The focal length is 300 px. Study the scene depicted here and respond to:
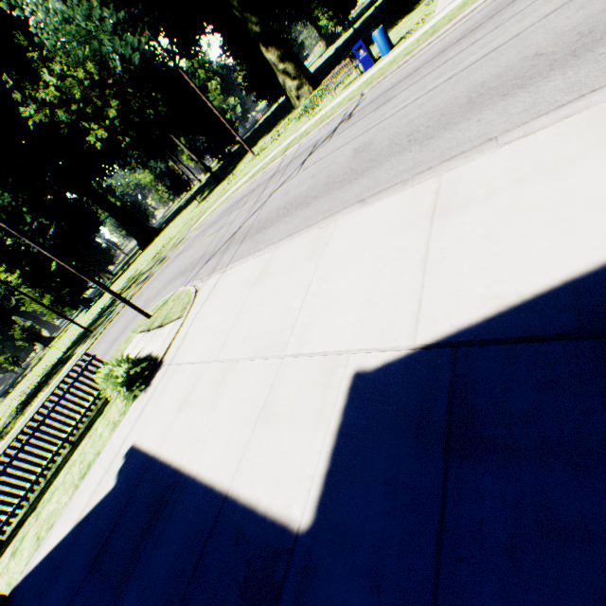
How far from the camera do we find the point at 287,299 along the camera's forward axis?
562 centimetres

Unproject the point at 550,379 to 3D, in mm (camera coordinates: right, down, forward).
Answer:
(1810, 557, 2215)

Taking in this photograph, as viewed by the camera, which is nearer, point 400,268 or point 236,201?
point 400,268

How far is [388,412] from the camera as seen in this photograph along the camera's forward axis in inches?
114

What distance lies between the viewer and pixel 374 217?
537 centimetres

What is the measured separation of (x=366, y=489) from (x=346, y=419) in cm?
69

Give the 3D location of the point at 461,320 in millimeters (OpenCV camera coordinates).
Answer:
(1566, 173, 2992)

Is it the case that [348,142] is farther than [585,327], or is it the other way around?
[348,142]

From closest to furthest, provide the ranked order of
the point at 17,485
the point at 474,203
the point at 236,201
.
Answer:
the point at 474,203 < the point at 17,485 < the point at 236,201

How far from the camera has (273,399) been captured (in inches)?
165

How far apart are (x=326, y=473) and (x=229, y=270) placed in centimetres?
743

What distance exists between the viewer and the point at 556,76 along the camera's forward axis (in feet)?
14.6

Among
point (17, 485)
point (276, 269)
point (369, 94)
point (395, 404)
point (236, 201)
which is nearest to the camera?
point (395, 404)

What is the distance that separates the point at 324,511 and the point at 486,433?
1551 millimetres

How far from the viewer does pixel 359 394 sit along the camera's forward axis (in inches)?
129

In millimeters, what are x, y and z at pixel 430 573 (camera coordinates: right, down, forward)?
(838, 1778, 1993)

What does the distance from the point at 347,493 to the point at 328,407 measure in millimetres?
913

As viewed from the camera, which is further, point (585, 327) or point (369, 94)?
point (369, 94)

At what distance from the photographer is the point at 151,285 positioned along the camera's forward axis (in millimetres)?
19172

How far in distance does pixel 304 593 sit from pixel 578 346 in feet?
9.32

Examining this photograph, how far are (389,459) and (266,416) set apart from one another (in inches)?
74.6

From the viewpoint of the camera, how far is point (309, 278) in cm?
553

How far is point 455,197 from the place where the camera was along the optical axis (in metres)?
4.19
